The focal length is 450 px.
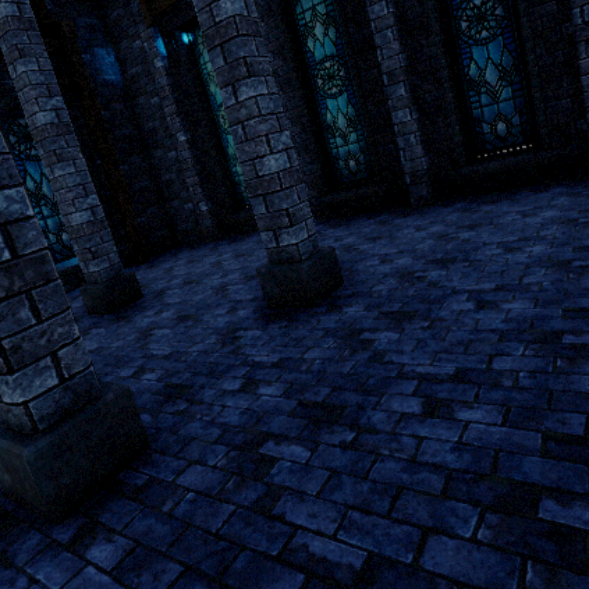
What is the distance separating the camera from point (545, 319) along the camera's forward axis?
346cm

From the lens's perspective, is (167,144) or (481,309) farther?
(167,144)

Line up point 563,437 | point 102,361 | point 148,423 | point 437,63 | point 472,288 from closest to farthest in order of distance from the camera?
point 563,437 < point 148,423 < point 472,288 < point 102,361 < point 437,63

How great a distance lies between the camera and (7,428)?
2851 mm

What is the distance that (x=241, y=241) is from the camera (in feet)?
35.4

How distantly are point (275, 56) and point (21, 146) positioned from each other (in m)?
6.35

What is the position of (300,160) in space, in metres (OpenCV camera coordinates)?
(0.11, -3.15, 10.09)

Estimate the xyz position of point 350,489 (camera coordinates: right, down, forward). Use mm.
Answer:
(271, 959, 2389)

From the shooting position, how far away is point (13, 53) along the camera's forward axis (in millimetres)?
6189

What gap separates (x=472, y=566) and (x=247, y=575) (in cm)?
93

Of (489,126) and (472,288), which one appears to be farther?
(489,126)

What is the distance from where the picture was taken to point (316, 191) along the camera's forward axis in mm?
10198

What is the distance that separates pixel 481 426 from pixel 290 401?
50.4 inches

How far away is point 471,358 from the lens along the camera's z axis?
10.6 ft

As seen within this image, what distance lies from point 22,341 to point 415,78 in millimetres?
8032

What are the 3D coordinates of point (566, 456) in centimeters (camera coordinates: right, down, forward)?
(125, 73, 225)

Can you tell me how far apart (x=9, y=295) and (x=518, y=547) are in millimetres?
2755

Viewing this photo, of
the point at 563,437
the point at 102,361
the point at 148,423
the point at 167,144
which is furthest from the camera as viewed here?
the point at 167,144

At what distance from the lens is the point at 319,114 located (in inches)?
379

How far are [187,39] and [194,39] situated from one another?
20cm

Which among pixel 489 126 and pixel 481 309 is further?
pixel 489 126

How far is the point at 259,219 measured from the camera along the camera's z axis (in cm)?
501

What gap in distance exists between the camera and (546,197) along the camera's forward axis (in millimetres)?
6903
